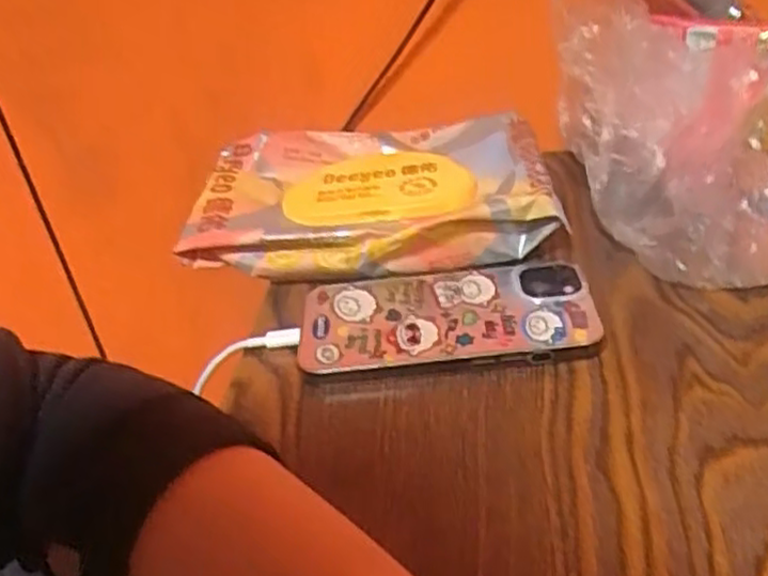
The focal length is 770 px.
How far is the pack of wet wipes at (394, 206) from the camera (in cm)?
46.6
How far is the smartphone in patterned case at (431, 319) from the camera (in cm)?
39.6
